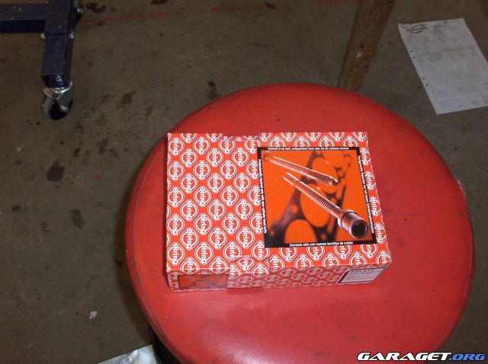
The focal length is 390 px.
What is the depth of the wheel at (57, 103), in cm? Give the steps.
Opposite edges: (71, 81), (49, 118)
Real size ≈ 9.7 cm
Size in the image = √((71 - 49)² + (118 - 81)²) = 43 px
Depth = focal length · real size / size in the image = 390 · 9.7 / 43 = 88.0 cm
